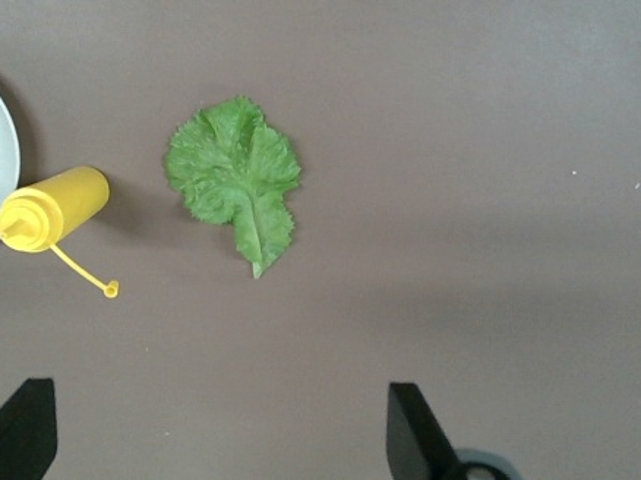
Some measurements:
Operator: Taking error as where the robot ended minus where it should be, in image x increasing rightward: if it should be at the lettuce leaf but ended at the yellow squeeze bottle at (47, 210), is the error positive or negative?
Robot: negative
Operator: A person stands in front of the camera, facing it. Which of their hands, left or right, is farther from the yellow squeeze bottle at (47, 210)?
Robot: left
